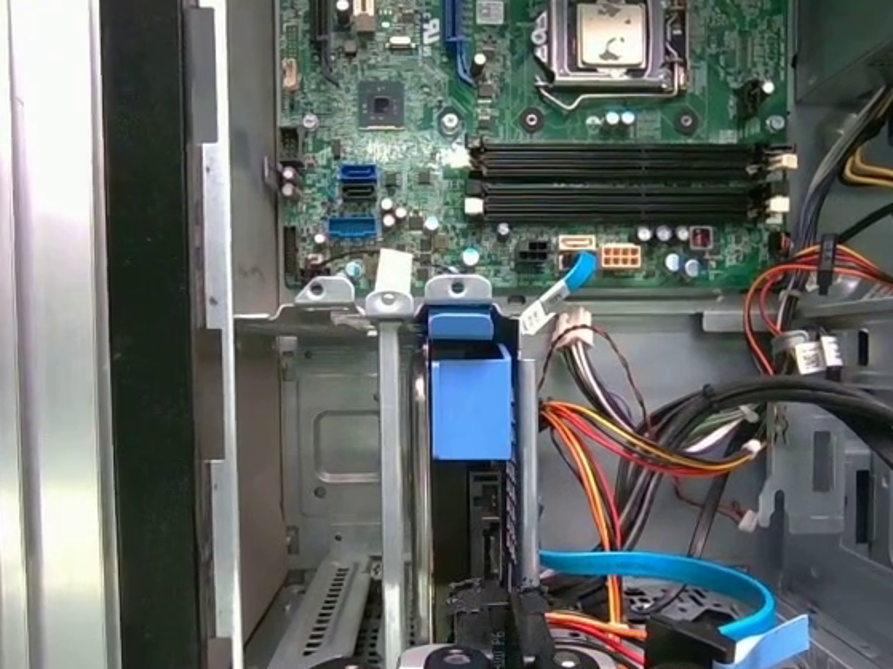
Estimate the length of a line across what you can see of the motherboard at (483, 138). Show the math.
Actual span ≈ 24.6 cm
Edges: (278, 138), (785, 138)
Span in the image = 785 - 278 = 507 px
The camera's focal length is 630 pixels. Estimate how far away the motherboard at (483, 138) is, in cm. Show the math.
Distance = focal length * actual span / span in the image = 630 * 24.6 / 507 = 30.6 cm
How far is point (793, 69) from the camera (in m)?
0.32
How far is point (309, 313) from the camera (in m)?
0.18
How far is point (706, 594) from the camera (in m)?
0.31
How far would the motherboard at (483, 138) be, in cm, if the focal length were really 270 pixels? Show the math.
Distance = focal length * actual span / span in the image = 270 * 24.6 / 507 = 13.1 cm
